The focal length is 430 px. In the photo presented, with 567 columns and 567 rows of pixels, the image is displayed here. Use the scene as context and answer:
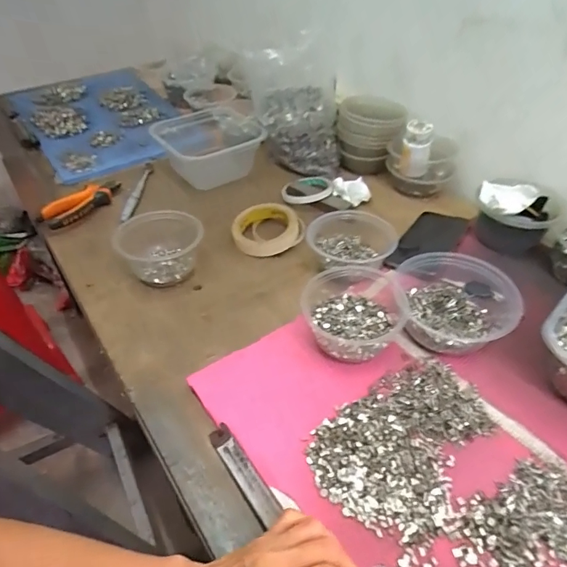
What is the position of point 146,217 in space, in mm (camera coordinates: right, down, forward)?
(-191, -91, 605)

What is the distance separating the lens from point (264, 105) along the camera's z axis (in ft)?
2.655

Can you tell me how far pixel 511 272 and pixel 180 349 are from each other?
472 mm

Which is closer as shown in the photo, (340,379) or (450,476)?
(450,476)

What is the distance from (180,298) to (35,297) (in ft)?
3.976

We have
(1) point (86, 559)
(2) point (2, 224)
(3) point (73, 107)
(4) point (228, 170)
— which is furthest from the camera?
(2) point (2, 224)

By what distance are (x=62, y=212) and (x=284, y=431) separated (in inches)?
20.06

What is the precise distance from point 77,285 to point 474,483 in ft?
1.766

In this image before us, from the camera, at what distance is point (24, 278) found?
150.5 cm

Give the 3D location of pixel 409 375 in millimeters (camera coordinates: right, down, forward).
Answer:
(136, 99, 470)

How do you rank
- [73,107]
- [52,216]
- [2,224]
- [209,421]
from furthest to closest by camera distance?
[2,224] → [73,107] → [52,216] → [209,421]

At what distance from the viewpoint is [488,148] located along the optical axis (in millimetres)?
691

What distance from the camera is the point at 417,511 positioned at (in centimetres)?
36.8

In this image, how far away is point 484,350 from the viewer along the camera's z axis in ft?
1.593

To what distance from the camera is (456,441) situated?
416mm

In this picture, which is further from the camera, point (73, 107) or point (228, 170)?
point (73, 107)

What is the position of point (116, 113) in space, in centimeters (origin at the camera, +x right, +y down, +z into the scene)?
(-37.3, -38.0, 97.2)

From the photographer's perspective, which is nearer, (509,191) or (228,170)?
(509,191)

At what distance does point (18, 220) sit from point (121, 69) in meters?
0.713

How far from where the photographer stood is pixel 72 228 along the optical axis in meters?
0.681

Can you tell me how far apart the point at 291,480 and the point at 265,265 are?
312 millimetres

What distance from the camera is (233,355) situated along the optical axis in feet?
1.626

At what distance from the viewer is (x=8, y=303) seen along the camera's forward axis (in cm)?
116.3
